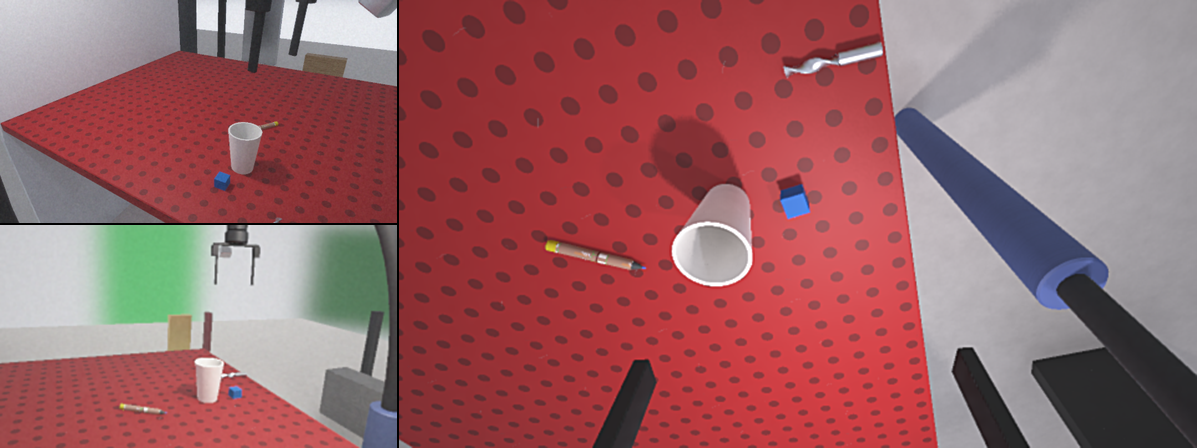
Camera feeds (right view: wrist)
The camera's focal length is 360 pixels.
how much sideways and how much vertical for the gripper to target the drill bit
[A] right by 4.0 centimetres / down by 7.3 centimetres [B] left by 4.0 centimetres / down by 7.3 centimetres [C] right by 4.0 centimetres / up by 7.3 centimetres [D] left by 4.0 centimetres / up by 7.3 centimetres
[C]
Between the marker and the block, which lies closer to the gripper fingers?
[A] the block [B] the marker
[A]
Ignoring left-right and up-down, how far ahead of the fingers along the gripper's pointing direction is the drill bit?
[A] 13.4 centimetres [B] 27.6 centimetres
[B]
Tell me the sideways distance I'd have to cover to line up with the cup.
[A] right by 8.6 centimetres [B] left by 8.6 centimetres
[B]
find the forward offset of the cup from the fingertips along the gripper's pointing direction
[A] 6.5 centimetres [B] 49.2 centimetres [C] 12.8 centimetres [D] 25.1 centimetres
[D]
